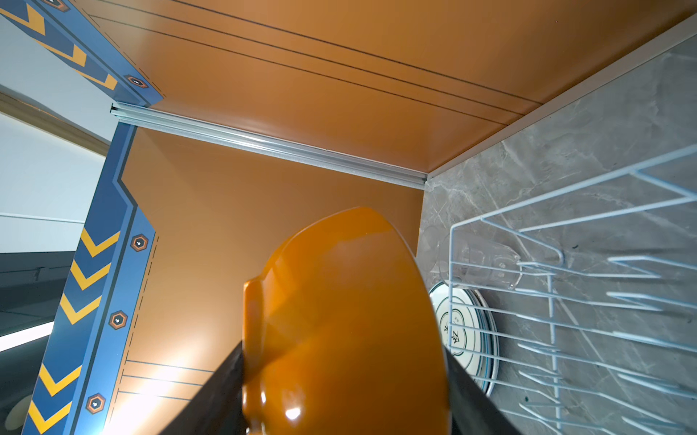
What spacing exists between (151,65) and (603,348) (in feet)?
2.68

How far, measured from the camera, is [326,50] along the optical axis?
38.3 centimetres

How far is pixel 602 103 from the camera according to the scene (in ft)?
0.95

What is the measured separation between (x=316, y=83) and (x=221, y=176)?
43.7 centimetres

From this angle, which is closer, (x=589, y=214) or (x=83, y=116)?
(x=589, y=214)

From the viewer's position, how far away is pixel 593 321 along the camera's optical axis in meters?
0.26

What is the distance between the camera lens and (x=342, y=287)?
84mm

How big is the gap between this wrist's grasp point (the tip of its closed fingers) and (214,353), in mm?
765

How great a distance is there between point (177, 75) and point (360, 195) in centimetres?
53.9

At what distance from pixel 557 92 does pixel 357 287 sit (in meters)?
0.48

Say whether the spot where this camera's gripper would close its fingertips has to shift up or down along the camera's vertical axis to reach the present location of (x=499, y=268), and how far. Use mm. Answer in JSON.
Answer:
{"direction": "down", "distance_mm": 38}

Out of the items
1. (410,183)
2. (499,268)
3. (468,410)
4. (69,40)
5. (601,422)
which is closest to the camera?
(468,410)

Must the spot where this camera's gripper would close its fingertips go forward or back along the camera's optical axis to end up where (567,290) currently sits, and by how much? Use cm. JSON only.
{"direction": "forward", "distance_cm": 19.7}

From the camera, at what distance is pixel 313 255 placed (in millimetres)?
92

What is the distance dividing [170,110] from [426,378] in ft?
2.82

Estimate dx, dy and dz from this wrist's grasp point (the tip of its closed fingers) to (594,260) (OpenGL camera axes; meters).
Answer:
(0.282, -0.002, -0.175)

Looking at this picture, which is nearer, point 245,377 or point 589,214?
point 245,377

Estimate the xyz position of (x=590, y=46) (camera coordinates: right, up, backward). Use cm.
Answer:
(30.7, 18.8, -29.9)

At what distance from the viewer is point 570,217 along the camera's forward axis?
1.000 feet

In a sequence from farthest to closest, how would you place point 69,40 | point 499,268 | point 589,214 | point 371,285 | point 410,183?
point 410,183
point 69,40
point 499,268
point 589,214
point 371,285

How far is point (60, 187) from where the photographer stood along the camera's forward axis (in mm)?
1674

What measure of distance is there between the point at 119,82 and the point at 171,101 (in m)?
0.11

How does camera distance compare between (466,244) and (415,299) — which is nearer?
(415,299)

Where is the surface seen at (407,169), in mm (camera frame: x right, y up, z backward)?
(214, 124, -784)

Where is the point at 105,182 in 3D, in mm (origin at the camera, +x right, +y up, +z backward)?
(-673, 76, -701)

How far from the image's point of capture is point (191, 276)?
2.305ft

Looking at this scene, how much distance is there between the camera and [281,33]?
368 millimetres
